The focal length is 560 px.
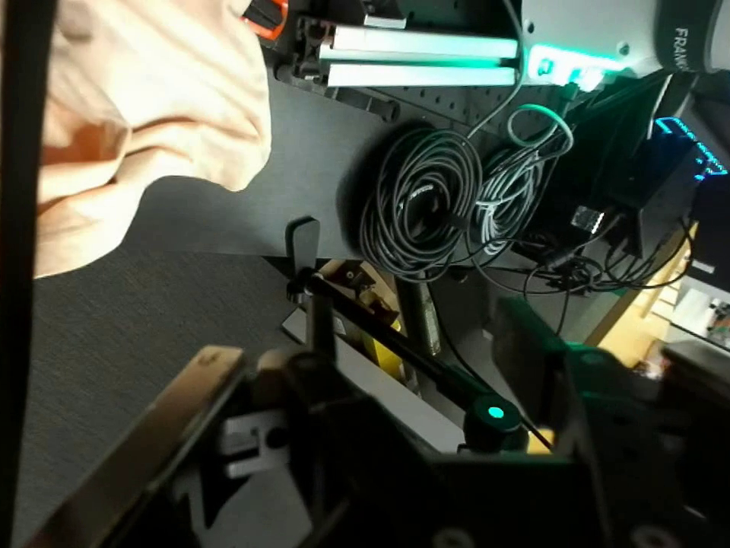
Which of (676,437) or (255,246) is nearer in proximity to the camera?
(676,437)

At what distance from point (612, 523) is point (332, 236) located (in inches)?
18.54

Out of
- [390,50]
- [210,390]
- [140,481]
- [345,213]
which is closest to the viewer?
[140,481]

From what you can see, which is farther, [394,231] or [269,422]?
[394,231]

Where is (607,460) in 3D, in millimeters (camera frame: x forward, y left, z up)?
(89, -37, -29)

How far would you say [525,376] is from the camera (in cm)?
14.9

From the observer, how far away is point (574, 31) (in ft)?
1.57

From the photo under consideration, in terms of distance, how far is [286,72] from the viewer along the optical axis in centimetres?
40.8

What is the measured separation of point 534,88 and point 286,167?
313mm

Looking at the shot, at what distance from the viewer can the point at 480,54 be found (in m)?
0.46

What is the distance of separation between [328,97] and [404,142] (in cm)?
10.1

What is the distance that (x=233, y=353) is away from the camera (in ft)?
0.40

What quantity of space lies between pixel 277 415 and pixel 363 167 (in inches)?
16.76

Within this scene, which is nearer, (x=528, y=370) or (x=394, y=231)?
(x=528, y=370)

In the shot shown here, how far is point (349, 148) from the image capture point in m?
0.50

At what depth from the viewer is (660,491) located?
81mm

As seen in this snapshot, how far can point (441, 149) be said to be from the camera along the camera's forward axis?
0.53 m

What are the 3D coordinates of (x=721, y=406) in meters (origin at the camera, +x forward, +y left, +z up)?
(0.114, -0.069, -0.026)

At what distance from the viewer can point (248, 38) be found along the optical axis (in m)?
0.35

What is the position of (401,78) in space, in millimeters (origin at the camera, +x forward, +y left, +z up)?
(424, -27, 147)

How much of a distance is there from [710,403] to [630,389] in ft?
0.05

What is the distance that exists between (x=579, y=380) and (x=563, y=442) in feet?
0.04

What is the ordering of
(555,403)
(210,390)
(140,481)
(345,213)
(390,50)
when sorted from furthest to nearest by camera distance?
1. (345,213)
2. (390,50)
3. (555,403)
4. (210,390)
5. (140,481)
